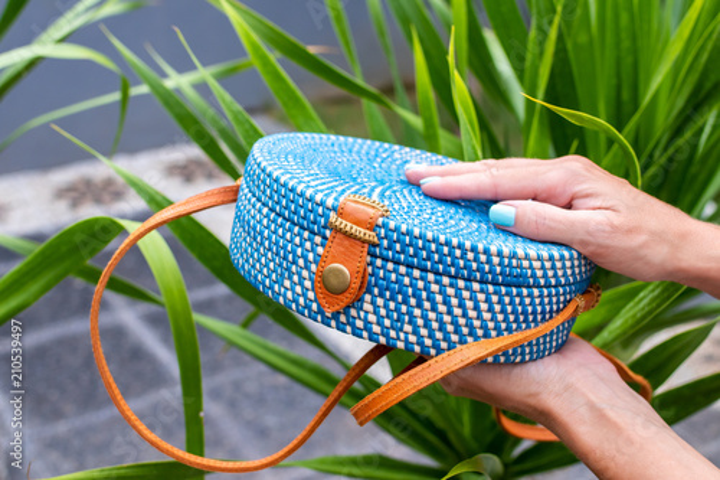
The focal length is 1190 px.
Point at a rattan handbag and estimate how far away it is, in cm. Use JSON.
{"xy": [380, 271], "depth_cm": 64.7}
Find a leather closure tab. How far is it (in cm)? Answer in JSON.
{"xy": [347, 252], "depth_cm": 64.5}
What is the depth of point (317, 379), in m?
0.863
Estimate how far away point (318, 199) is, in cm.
65.1
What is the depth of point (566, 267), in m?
0.668
